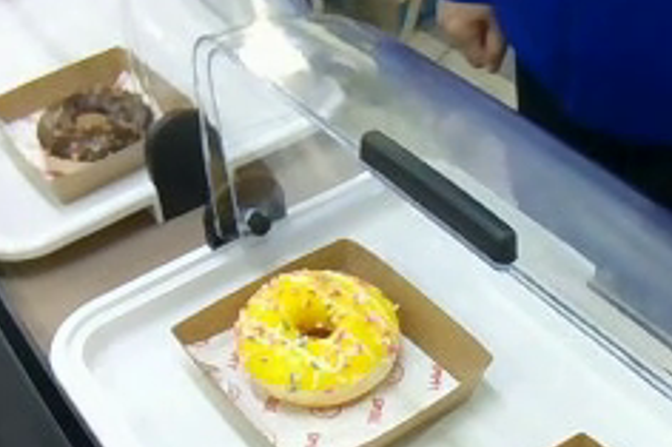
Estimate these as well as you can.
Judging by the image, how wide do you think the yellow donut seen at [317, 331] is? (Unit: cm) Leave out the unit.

9.2

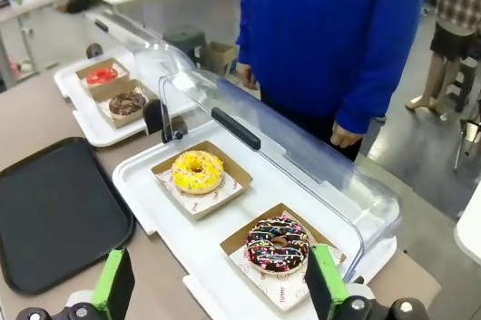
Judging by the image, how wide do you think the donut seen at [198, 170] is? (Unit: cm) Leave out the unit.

9.1

